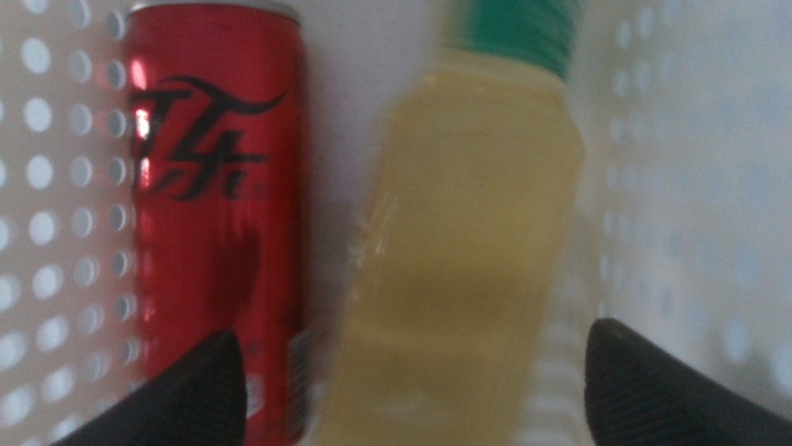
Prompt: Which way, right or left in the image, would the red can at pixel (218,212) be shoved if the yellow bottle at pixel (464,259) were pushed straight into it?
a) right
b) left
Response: b

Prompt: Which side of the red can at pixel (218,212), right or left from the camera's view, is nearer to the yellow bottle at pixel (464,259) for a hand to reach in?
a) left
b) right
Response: b

